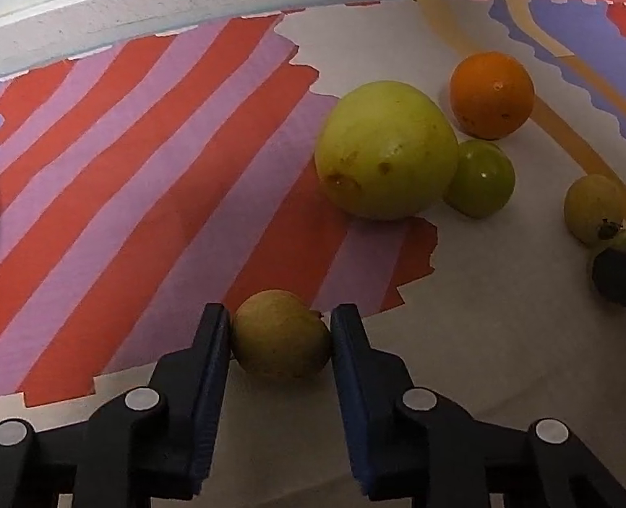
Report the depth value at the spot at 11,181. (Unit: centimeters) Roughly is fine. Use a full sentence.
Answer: From where the picture was taken, the spot at 11,181 is about 16cm away.
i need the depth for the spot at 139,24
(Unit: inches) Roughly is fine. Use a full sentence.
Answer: Seen from the camera, the spot at 139,24 lies at a depth of 8in.
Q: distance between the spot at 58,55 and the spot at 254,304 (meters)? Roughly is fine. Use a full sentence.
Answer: The direct distance between the spot at 58,55 and the spot at 254,304 works out to 0.20m.
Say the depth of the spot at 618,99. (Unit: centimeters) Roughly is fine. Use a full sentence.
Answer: Along the camera's viewing axis, the spot at 618,99 is 24cm out.
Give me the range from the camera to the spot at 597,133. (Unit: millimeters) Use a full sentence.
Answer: The estimated depth of the spot at 597,133 from the camera is 212mm.
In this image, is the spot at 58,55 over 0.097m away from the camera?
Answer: Yes
